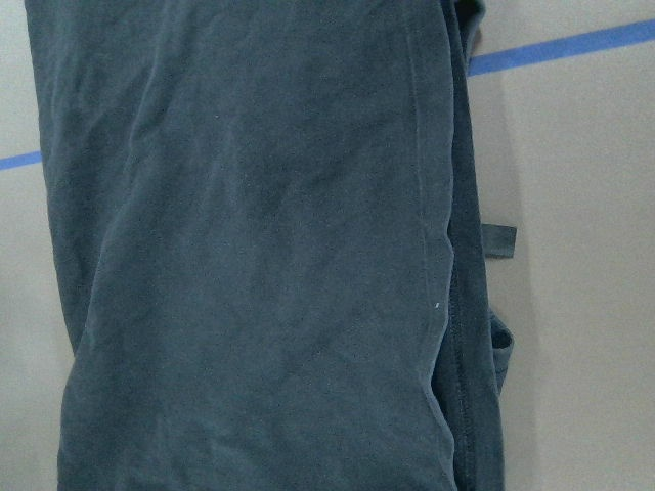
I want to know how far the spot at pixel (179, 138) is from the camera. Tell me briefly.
The spot at pixel (179, 138) lies at roughly 333 millimetres from the camera.
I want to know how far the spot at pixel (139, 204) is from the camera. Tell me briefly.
The spot at pixel (139, 204) lies at roughly 353 millimetres from the camera.
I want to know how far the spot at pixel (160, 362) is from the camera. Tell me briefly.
The spot at pixel (160, 362) lies at roughly 358 millimetres from the camera.
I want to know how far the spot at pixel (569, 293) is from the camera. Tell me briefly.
The spot at pixel (569, 293) lies at roughly 246 millimetres from the camera.
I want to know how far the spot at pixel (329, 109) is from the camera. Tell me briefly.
The spot at pixel (329, 109) lies at roughly 286 millimetres from the camera.
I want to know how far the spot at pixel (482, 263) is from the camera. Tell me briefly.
The spot at pixel (482, 263) lies at roughly 252 millimetres from the camera.
